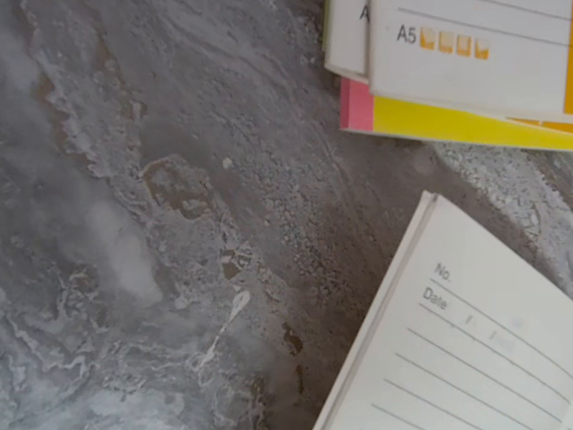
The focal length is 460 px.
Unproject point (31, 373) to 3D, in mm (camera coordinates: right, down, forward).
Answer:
(-75, 44, 135)

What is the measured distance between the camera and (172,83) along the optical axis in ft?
0.476

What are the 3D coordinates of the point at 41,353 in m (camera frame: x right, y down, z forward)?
(-0.072, 0.039, 0.136)

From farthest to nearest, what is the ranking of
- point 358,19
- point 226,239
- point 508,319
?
point 508,319 > point 226,239 > point 358,19

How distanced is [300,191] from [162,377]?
0.073m

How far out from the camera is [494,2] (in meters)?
0.140

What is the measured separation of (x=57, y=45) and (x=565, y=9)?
157 millimetres

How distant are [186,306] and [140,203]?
0.111 feet

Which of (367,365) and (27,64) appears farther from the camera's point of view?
(367,365)

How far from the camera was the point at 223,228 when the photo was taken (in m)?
0.151

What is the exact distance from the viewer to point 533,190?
0.191 meters

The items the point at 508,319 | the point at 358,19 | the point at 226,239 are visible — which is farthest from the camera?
the point at 508,319

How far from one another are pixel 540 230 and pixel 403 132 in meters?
0.091

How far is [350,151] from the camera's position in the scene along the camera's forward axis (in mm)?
164

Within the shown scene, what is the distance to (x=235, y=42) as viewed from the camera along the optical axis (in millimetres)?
151

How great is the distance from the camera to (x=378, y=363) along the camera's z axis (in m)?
0.156

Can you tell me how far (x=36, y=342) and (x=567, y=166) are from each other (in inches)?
8.39

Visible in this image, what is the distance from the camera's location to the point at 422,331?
6.33 inches

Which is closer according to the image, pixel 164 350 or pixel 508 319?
pixel 164 350

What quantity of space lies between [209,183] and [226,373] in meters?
0.060

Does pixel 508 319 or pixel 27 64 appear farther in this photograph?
pixel 508 319

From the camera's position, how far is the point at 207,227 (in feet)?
0.491

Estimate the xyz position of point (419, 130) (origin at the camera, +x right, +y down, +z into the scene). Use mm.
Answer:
(45, -26, 152)
